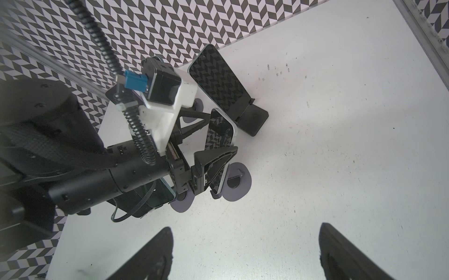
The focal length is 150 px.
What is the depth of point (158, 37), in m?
0.557
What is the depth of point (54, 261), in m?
0.517
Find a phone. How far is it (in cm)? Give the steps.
Position in the image: (209, 70)
Edge pixels: (197, 55), (258, 130)
Apparent size = √((258 - 197)² + (130 - 55)²) = 97 px
True size ≈ 19.6 cm
Depth = focal length · true size / apparent size = 150 · 19.6 / 97 = 30.3 cm
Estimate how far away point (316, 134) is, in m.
0.329
